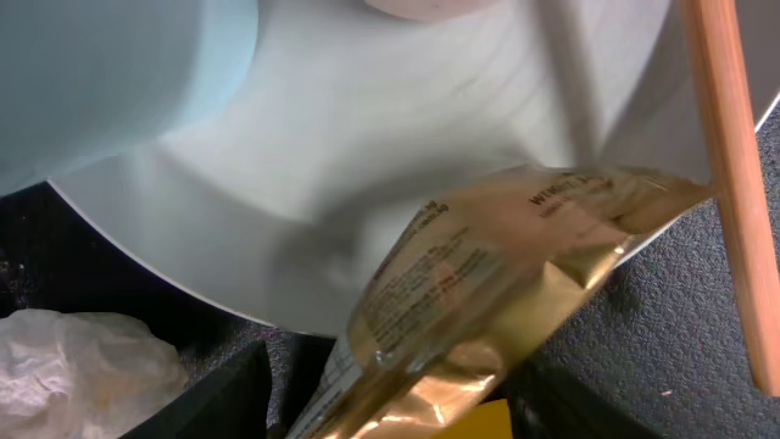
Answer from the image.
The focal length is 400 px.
Prompt: Must the jaws be moved left so they line up with the pale plate located at (258, 207)?
a. Yes
b. No
Response: a.

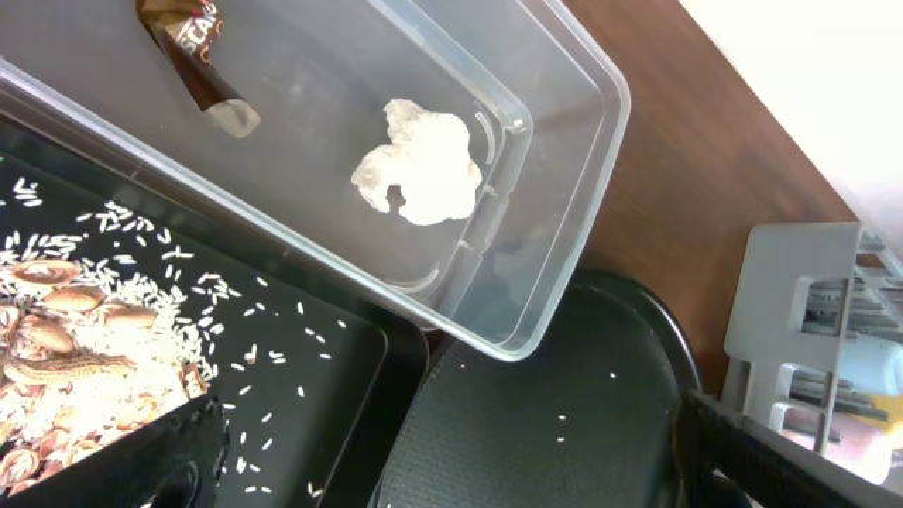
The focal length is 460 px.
Prompt: Must the jaws be moved left so they line up with the black tray located at (333, 428)?
a. Yes
b. No
Response: a.

